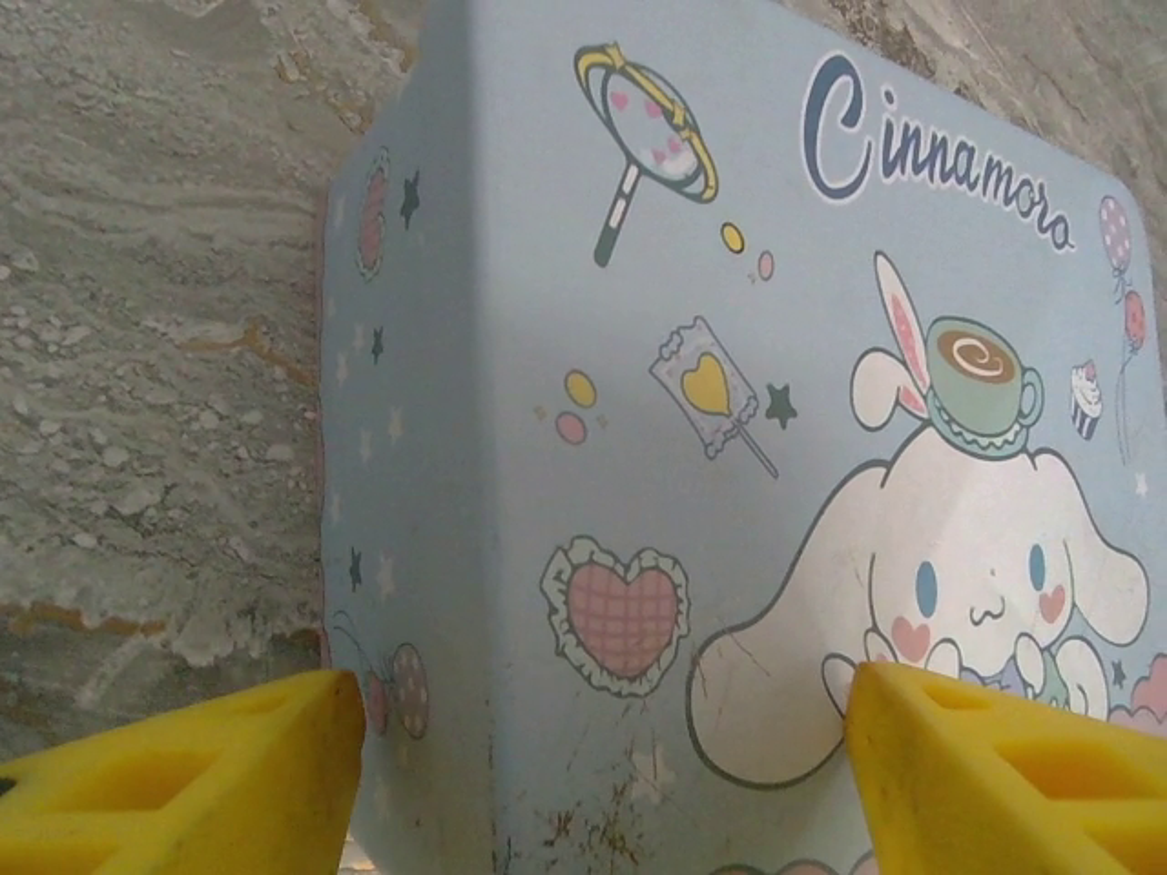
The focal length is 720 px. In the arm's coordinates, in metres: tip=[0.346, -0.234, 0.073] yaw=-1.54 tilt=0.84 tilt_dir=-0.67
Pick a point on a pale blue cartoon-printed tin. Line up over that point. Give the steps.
Pale blue cartoon-printed tin: pixel (735, 405)
Going straight down, the gripper lands at: (602, 707)
Error right in the picture ≈ 0.011 m
Error up in the picture ≈ 0.040 m
Picture right, in the arm's axes = (cos(yaw), sin(yaw)) = (cos(-1.54), sin(-1.54)) = (0.031, -1.000)
Picture up, in the arm's axes = (-sin(yaw), cos(yaw)) = (1.000, 0.031)
Move = error right × picture right + error up × picture up = 0.011 × (0.031, -1.000) + 0.040 × (1.000, 0.031) = (0.040, -0.010) m
Goal = tip + move = (0.346, -0.234) + (0.040, -0.010) = (0.386, -0.244) m
Length of the move = √(0.040² + (-0.010)²) = 0.041 m
Lined up before moving (within 0.02 m)? 0.041 ≥ 0.02, so no
